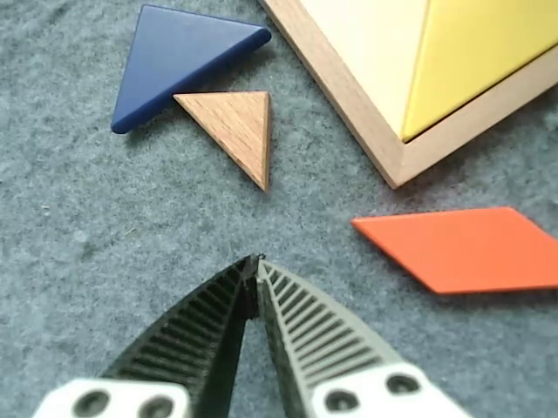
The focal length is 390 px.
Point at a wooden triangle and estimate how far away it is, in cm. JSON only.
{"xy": [235, 117], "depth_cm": 13.3}
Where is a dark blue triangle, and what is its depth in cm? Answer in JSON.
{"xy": [179, 48], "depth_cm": 13.7}
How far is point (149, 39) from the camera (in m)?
0.139
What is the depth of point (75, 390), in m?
0.072
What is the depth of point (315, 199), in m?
0.136
